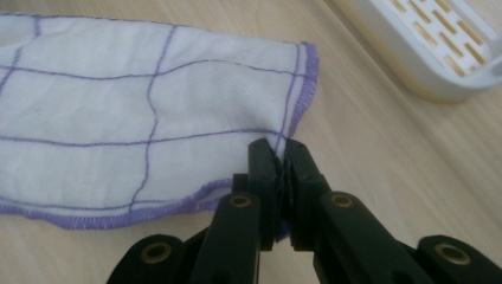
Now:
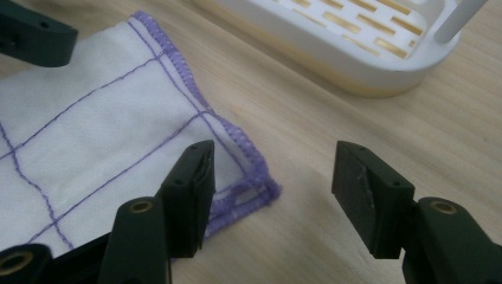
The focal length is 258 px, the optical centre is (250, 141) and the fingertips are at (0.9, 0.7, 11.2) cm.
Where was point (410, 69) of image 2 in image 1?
[464, 86]
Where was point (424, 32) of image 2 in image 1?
[486, 63]
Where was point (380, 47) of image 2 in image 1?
[446, 63]
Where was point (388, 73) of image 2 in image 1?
[446, 84]
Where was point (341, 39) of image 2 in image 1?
[421, 47]
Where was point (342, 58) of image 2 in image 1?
[416, 61]
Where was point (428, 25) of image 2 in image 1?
[491, 58]
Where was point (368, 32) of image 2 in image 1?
[442, 48]
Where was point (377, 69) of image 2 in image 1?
[439, 78]
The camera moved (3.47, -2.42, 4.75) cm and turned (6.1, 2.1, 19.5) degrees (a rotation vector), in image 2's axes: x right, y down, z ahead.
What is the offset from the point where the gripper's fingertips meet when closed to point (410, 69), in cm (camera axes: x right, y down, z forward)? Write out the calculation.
Same point in image 1: (464, 86)
Lens distortion: small
Without the rotation = (464, 86) rotated by (-6.1, -2.1, -19.5) degrees = (419, 52)
Parallax in y = 52 − 69 = -17 px
Pixels from centre = 52 − 141 = -89 px
Depth = (focal length × move down − pixels from centre × move ahead) / parallax = (258 × (-2.42) − (-89) × 4.75) / (-17) = (-624.36 − (-422.75)) / (-17) = -201.61 / (-17) = 11.9 cm
Right of the camera = (x − centre x) × depth / focal length = (410 − 250) × 11.9 / 258 = 7.4 cm
Down from the camera = (y − centre y) × depth / focal length = (69 − 141) × 11.9 / 258 = -3.3 cm
Offset = (right, down, depth) − fingertips = (7.4, -3.3, 11.9) − (0.9, 0.7, 11.2) = (6.5, -4.0, 0.7) cm
Is that point where the fingertips would close? no
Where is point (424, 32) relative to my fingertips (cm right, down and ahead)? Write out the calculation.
Same point in image 1: (486, 63)
Lens distortion: small
Without the rotation = (486, 63) rotated by (-6.1, -2.1, -19.5) degrees = (429, 27)
Parallax in x = 429 − 424 = 5 px, too small to triangulate
Depth by eye ≈ 12.9 cm
Right of the camera = (x − centre x) × depth / focal length = (424 − 250) × 12.9 / 258 = 8.7 cm
Down from the camera = (y − centre y) × depth / focal length = (32 − 141) × 12.9 / 258 = -5.5 cm
Offset = (right, down, depth) − fingertips = (8.7, -5.5, 12.9) − (0.9, 0.7, 11.2) = (7.8, -6.2, 1.7) cm
Is that point where the fingertips would close? no
